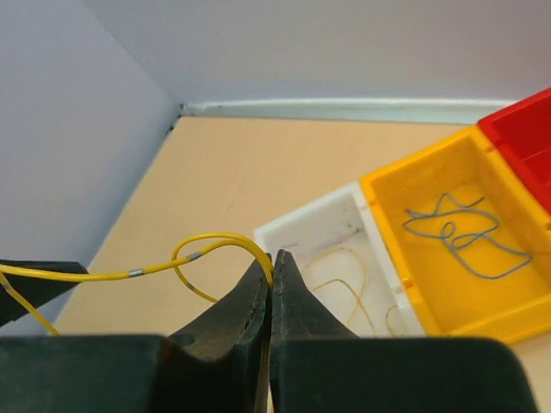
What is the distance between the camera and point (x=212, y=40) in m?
about 0.60 m
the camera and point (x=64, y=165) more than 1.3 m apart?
no
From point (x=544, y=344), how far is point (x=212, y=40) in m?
about 0.54 m
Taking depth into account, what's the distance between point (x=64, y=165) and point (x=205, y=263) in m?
about 0.30 m
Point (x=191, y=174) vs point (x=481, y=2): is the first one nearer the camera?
no
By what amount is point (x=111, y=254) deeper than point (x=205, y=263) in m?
about 0.10 m
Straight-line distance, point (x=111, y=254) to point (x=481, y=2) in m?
about 0.58 m
